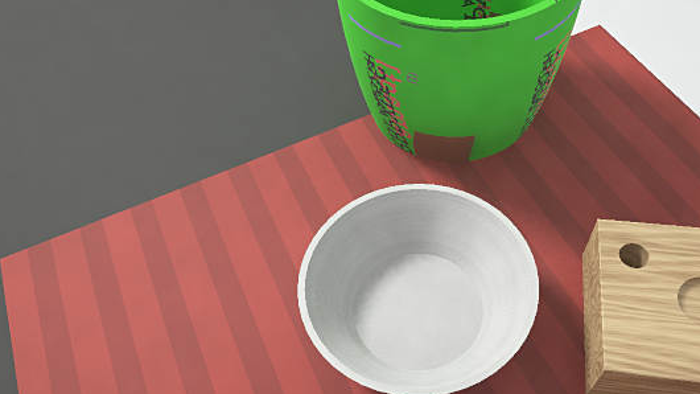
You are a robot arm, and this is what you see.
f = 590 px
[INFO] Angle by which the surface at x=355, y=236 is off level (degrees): 58 degrees
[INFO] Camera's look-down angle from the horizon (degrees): 53 degrees
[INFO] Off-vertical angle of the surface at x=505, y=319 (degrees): 33 degrees
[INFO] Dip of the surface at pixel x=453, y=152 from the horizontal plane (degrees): 77 degrees
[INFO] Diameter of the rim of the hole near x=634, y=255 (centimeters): 1.4 cm
